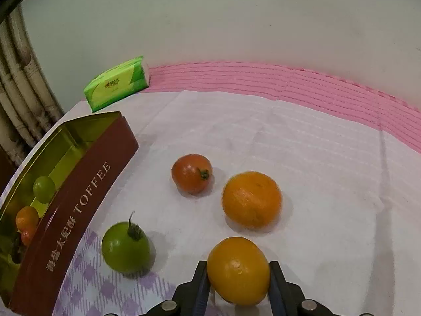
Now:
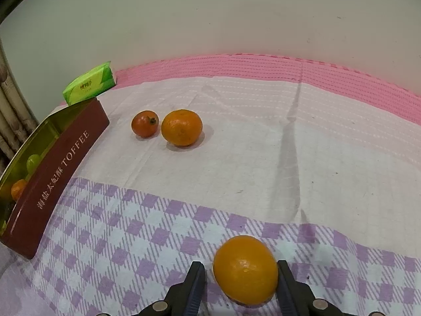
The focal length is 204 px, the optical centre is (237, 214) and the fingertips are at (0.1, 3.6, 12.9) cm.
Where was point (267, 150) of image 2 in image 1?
[363, 255]
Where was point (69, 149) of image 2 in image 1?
[83, 189]
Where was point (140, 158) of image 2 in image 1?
[187, 232]
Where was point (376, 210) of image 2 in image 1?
out of view
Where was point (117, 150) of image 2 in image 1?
[152, 204]
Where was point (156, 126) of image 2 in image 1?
[208, 180]
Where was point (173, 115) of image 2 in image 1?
[240, 182]
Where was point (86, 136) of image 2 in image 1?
[107, 169]
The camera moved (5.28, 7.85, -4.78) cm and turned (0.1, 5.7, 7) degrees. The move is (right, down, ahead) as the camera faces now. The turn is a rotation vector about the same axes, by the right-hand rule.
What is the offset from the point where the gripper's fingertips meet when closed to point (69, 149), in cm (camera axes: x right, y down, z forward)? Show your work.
In image 1: (83, 189)
Lens distortion: too large to triangulate
Estimated depth ≈ 17.9 cm
Right of the camera ≈ -21.1 cm
Down from the camera ≈ -8.1 cm
Offset = (right, down, depth) - fingertips = (-21.1, -8.1, 17.9) - (0.1, 3.6, 12.9) = (-21.2, -11.7, 5.0) cm
If I closed now, would that point be between the fingertips? no
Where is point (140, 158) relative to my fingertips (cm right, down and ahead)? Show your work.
In image 1: (187, 232)
Lens distortion: too large to triangulate
Estimated depth ≈ 19.0 cm
Right of the camera ≈ -10.1 cm
Down from the camera ≈ -5.8 cm
Offset = (right, down, depth) - fingertips = (-10.1, -5.8, 19.0) - (0.1, 3.6, 12.9) = (-10.2, -9.4, 6.1) cm
If I closed now, would that point be between the fingertips? no
